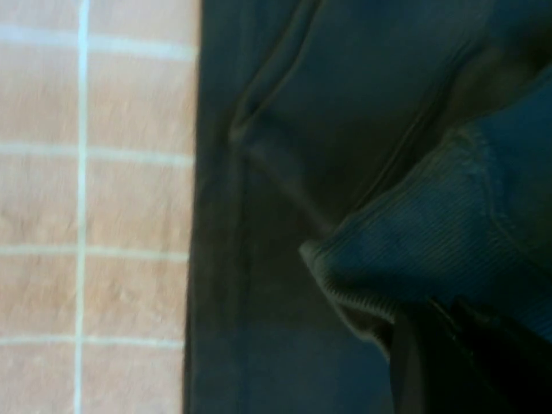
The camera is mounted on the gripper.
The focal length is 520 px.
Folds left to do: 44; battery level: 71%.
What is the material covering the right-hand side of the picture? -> dark blue fabric
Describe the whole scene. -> A dark blue, folded piece of fabric covers most of the view, with a ribbed edge sticking out near the middle. To its left is an orange-beige surface with a grid of pale lines. A dark, unclear shape is at the bottom right.
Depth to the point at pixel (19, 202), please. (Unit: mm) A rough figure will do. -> 183 mm
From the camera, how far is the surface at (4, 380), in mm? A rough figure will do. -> 204 mm
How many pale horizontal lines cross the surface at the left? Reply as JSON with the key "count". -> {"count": 4}
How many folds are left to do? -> 44 folds
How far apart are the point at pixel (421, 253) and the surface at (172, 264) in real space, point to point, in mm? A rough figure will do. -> 96 mm
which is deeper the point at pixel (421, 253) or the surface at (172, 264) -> the surface at (172, 264)
